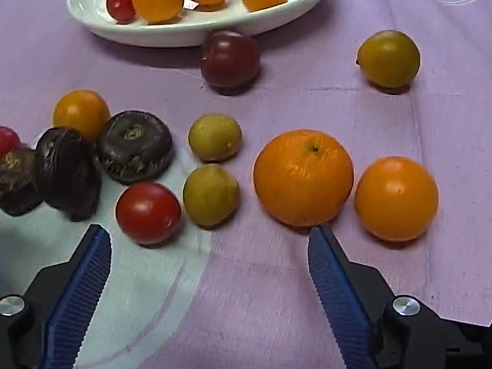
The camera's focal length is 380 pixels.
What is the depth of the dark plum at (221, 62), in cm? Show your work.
Actual span ≈ 3.8 cm
Endpoints: (200, 62), (260, 62)
Span in the image = 260 − 200 = 60 px
Distance = focal length × actual span ÷ span in the image = 380 × 3.8 ÷ 60 = 24.1 cm
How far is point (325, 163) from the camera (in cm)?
15.4
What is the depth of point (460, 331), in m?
0.07
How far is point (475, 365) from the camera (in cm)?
5.8
